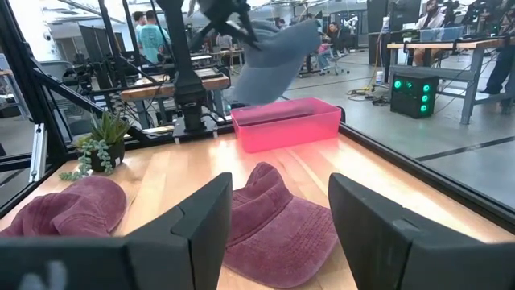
Operator: If the grey cap located at <270, 68> gets picked up only if it is not closer to the camera than the stitched brim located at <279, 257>, does the grey cap located at <270, 68> get picked up?
Robot: yes
Operator: A caption banner slides in from one edge of the photo. From which edge, top or bottom, must it come to cover the dark red hat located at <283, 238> before the grey cap located at <270, 68>?
Robot: bottom
